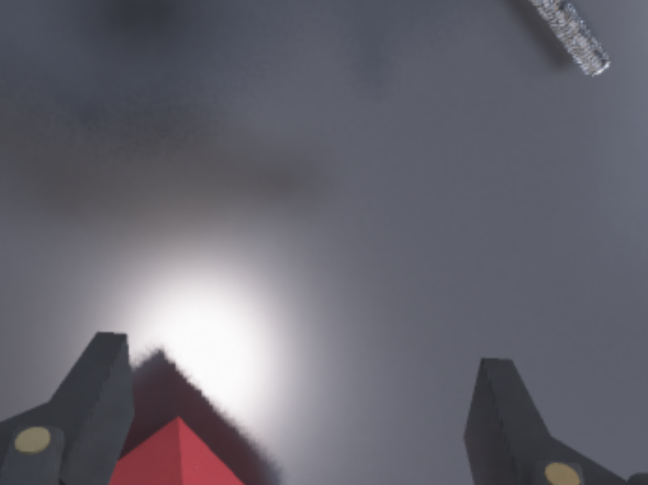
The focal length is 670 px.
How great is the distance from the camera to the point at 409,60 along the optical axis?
0.19m

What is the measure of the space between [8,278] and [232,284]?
0.200 ft

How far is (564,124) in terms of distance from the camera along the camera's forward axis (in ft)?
0.68

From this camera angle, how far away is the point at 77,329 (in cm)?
18.9

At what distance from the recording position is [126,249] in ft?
0.61

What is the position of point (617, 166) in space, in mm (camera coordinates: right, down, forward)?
(94, -24, 216)

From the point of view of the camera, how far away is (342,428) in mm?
222

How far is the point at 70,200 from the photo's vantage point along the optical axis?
6.98 inches

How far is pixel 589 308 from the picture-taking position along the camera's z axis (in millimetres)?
231

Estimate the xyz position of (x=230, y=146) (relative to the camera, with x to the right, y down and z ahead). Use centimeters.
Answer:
(-2.6, -2.7, 18.3)

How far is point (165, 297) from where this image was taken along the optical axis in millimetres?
192

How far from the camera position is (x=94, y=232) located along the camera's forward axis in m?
0.18

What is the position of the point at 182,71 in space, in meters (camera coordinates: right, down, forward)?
(-0.037, -0.045, 0.174)

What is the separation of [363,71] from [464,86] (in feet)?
0.10
